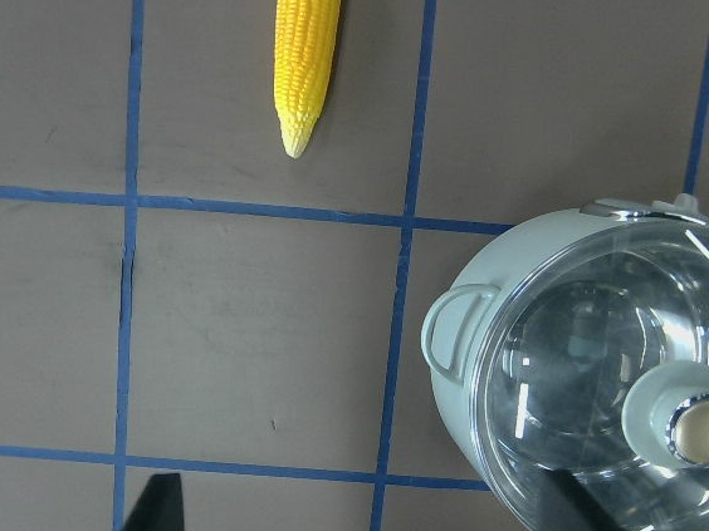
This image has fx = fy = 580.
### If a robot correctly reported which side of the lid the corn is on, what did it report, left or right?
left

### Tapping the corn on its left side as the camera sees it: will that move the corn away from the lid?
no

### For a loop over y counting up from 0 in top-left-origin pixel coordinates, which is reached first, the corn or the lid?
the corn

